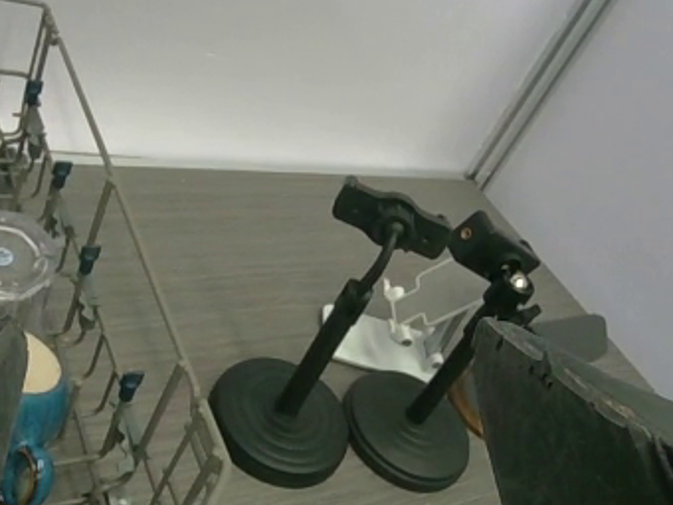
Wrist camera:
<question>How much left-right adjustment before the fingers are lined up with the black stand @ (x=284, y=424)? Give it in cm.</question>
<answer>1.9 centimeters to the right, approximately.</answer>
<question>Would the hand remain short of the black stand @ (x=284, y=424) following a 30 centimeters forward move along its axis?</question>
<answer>Nope.</answer>
